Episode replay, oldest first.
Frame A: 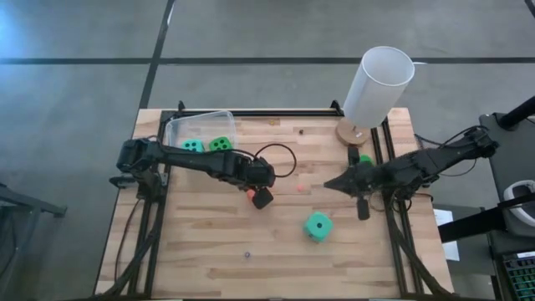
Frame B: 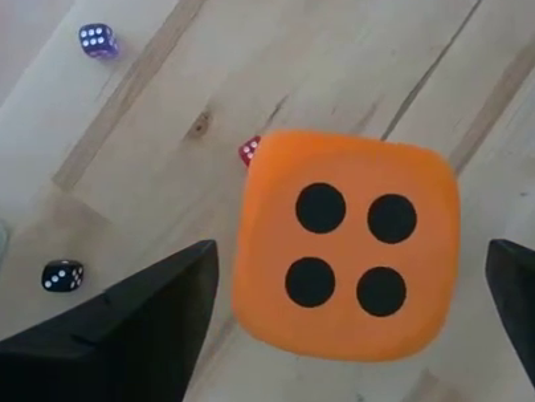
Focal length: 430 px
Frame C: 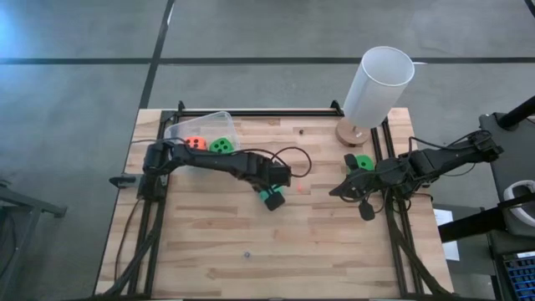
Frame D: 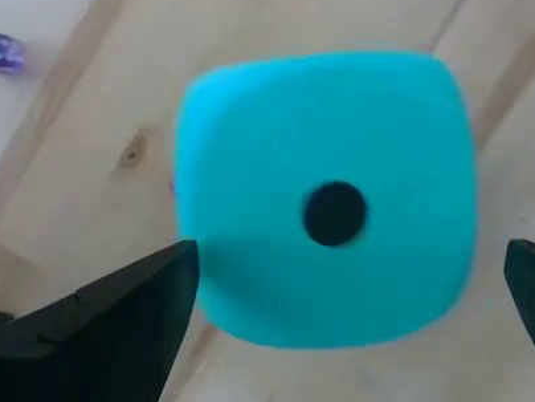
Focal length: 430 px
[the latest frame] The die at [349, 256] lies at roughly 11.2 cm from the camera.
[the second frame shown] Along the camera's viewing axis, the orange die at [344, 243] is 14.7 cm out.
